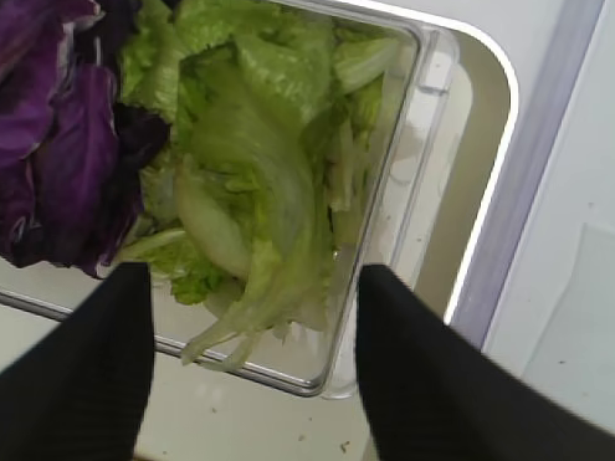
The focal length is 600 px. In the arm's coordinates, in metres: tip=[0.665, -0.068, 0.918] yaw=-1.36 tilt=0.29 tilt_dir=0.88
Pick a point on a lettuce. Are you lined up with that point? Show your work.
Lettuce: at (254, 138)
Spot straight below the gripper: (302, 196)
Gap right in the image: about -0.016 m
Gap up in the image: about 0.021 m
Image right, in the arm's axes = (cos(yaw), sin(yaw)) = (cos(-1.36), sin(-1.36)) = (0.209, -0.978)
Image up, in the arm's axes = (-sin(yaw), cos(yaw)) = (0.978, 0.209)
Move = gap right * image right + gap up * image up = -0.016 * (0.209, -0.978) + 0.021 * (0.978, 0.209) = (0.017, 0.020) m
New position = tip + move = (0.665, -0.068) + (0.017, 0.020) = (0.682, -0.048) m
Distance to move = sqrt(0.017^2 + 0.020^2) = 0.026 m
Lined up (within 0.02 m)? 0.026 >= 0.02, so no
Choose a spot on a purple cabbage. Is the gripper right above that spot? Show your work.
Purple cabbage: at (18, 138)
Spot straight below the gripper: (302, 196)
Gap right in the image: about -0.112 m
Gap up in the image: about 0.016 m
Image right, in the arm's axes = (cos(yaw), sin(yaw)) = (cos(-1.36), sin(-1.36)) = (0.209, -0.978)
Image up, in the arm's axes = (-sin(yaw), cos(yaw)) = (0.978, 0.209)
Move = gap right * image right + gap up * image up = -0.112 * (0.209, -0.978) + 0.016 * (0.978, 0.209) = (-0.008, 0.113) m
New position = tip + move = (0.665, -0.068) + (-0.008, 0.113) = (0.657, 0.045) m
Distance to move = sqrt((-0.008)^2 + 0.113^2) = 0.113 m
Lined up (within 0.02 m)? 0.113 >= 0.02, so no
